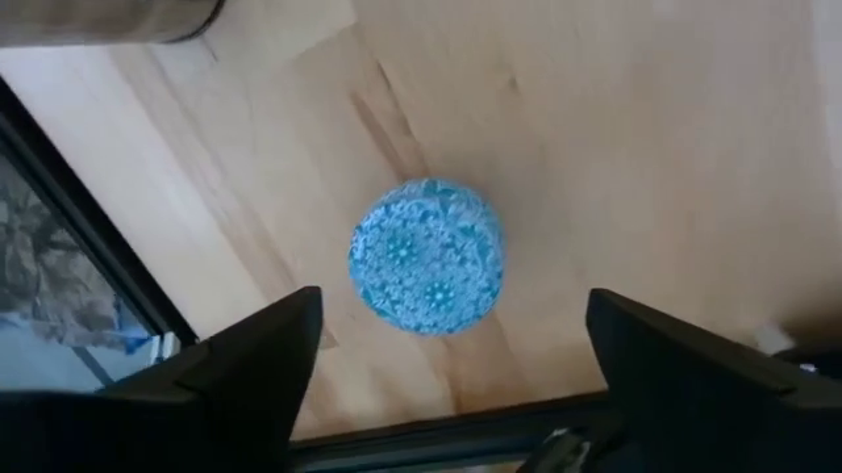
(1) How far forward is the small round blue candle, measured from the fingertips along where the gripper points?
Solution: 4.4 centimeters.
(2) Give the horizontal offset in the image from the fingertips to the small round blue candle.
Solution: 0.8 centimeters left.
